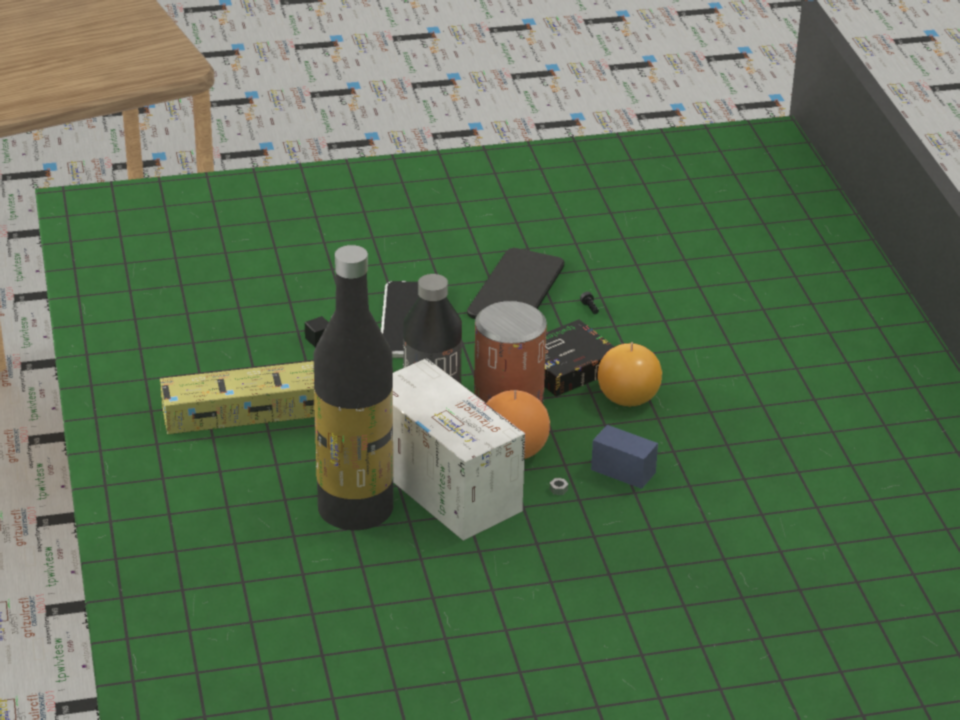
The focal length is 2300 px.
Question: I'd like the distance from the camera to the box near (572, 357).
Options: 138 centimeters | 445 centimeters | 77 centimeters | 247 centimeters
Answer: 247 centimeters

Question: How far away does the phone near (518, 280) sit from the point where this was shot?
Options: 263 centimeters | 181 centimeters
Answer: 263 centimeters

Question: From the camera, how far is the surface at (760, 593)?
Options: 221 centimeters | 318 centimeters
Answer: 221 centimeters

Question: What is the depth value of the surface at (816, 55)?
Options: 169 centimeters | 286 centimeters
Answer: 286 centimeters

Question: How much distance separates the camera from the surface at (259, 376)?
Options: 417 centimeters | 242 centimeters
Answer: 242 centimeters

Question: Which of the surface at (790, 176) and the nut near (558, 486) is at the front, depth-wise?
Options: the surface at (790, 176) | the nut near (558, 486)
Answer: the nut near (558, 486)

